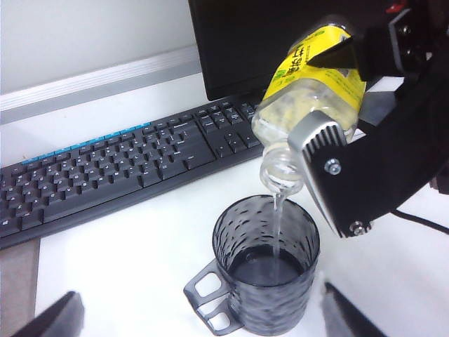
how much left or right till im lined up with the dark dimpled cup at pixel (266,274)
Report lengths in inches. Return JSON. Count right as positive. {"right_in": 1.7}
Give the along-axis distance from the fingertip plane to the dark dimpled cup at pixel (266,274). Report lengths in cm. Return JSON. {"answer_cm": 15.5}
